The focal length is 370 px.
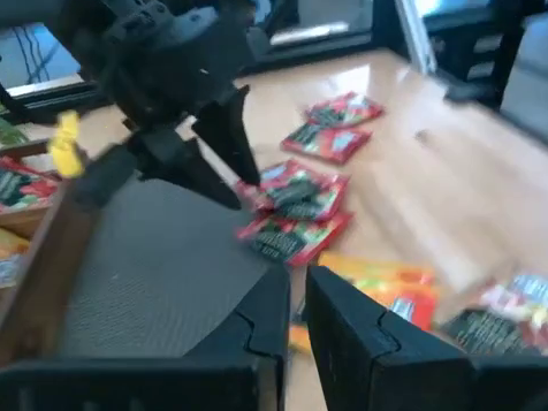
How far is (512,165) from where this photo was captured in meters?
0.336

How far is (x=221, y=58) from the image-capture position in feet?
0.681

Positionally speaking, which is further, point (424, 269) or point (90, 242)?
point (90, 242)

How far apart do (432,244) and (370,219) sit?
5.0 centimetres

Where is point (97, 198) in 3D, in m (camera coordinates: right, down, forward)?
(-0.097, -0.004, 0.199)

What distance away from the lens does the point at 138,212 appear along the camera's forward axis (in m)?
0.339

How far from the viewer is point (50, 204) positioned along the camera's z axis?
11.18 inches

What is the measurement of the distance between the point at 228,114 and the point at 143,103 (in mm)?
61

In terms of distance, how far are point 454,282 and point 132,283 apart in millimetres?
225

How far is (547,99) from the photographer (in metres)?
1.864

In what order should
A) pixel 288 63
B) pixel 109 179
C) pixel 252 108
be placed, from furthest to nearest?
pixel 288 63
pixel 252 108
pixel 109 179

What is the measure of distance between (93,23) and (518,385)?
0.813 ft

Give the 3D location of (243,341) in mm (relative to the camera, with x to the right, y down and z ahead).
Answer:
(-5, 23, 63)

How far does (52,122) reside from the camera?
0.515 m

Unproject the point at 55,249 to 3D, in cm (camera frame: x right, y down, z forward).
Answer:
(-16.0, 3.2, 26.4)

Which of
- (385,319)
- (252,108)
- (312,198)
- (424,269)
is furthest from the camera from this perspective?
(252,108)

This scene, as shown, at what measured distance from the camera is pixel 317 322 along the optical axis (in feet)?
0.303

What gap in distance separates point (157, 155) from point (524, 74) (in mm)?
2475

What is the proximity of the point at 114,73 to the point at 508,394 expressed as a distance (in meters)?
0.232

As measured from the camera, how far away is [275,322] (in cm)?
7.0

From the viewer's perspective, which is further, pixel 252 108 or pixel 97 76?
pixel 252 108

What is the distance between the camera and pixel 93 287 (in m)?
0.274

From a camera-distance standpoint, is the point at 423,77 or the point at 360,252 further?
the point at 423,77
